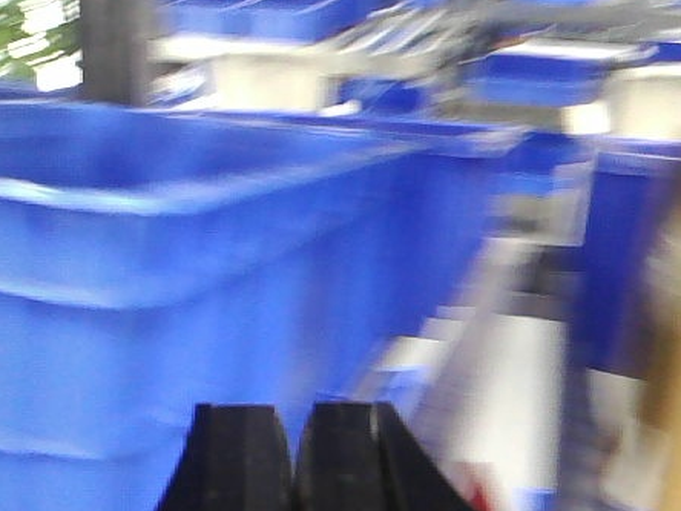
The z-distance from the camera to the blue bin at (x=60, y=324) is 21 centimeters.
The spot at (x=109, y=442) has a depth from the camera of 23 centimeters.
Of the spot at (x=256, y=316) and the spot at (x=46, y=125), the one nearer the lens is the spot at (x=256, y=316).
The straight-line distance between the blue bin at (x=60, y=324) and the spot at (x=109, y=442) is 4 centimeters.
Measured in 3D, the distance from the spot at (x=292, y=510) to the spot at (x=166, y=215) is 14 centimeters.
